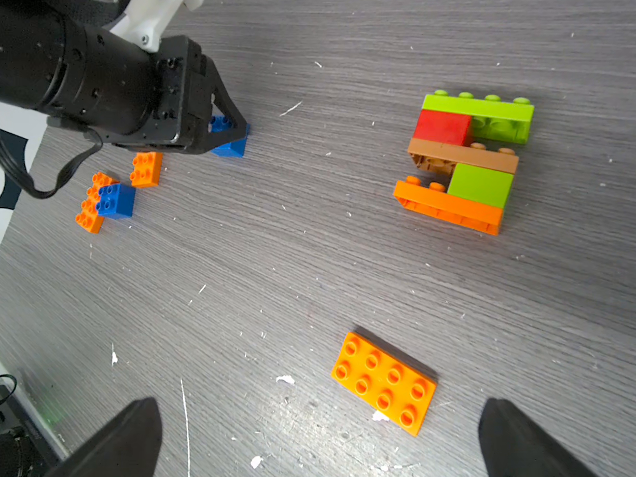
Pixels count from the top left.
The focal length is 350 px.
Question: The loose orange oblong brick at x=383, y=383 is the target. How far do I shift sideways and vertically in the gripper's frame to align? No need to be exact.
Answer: Right 3 cm and down 10 cm

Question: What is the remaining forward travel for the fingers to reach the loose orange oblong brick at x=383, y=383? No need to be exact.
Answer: ~10 cm

